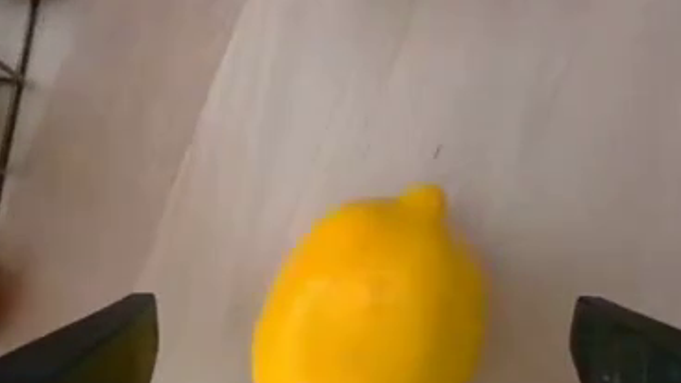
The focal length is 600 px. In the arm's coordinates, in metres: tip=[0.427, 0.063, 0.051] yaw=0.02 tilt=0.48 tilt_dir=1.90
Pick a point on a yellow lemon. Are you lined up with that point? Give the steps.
Yellow lemon: at (371, 339)
Going straight down, the gripper lands at: (376, 317)
Gap right in the picture ≈ -0.001 m
Gap up in the picture ≈ -0.004 m
Picture right, in the arm's axes = (cos(yaw), sin(yaw)) = (cos(0.02), sin(0.02)) = (1.000, 0.020)
Picture up, in the arm's axes = (-sin(yaw), cos(yaw)) = (-0.020, 1.000)
Move = gap right × picture right + gap up × picture up = -0.001 × (1.000, 0.020) + (-0.004) × (-0.020, 1.000) = (-0.001, -0.004) m
Target = tip + move = (0.427, 0.063) + (-0.001, -0.004) = (0.426, 0.059) m
Distance to move = √((-0.001)² + (-0.004)²) = 0.004 m
Lined up (within 0.02 m)? 0.004 < 0.02, so yes
